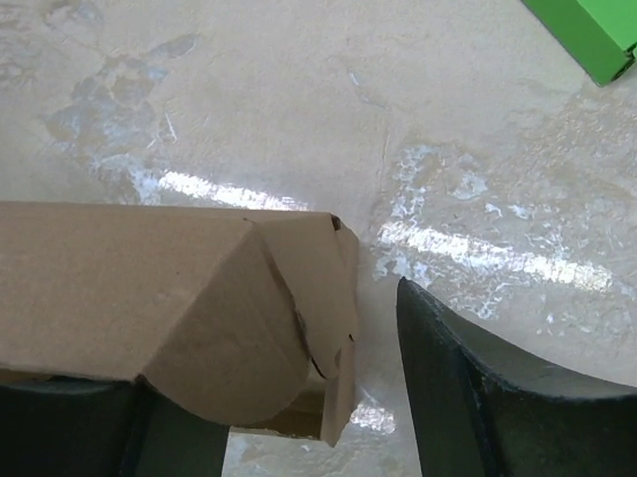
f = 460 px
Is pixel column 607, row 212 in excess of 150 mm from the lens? yes
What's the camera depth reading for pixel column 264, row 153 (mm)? about 260 mm
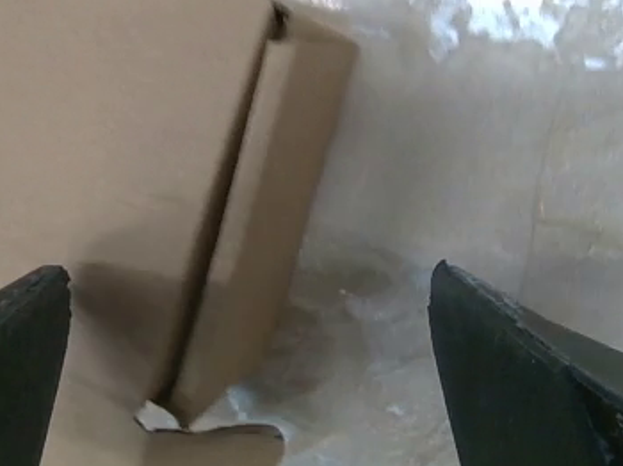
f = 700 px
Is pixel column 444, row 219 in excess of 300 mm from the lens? no
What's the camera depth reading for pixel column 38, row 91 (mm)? about 151 mm
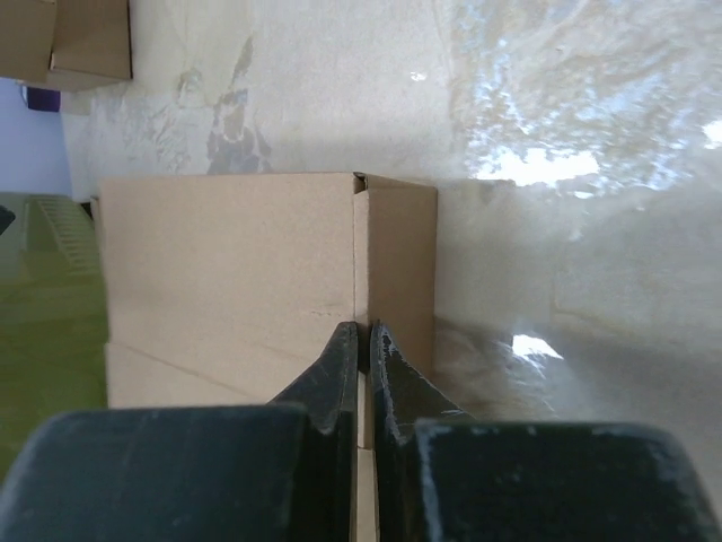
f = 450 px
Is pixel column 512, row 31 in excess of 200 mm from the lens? no
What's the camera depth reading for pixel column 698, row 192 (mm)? about 115 mm
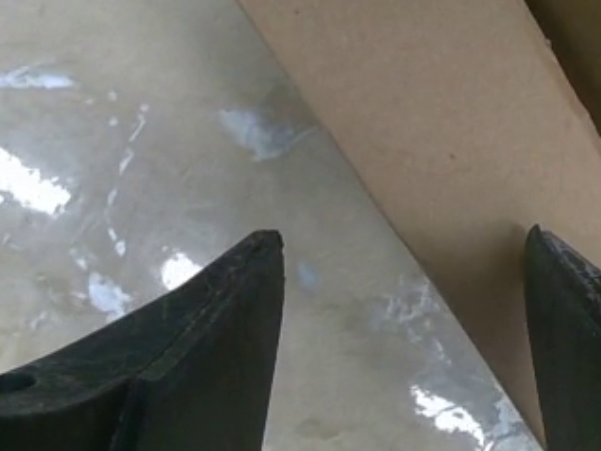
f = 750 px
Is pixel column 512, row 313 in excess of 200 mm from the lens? no
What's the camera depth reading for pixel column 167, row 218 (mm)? about 238 mm
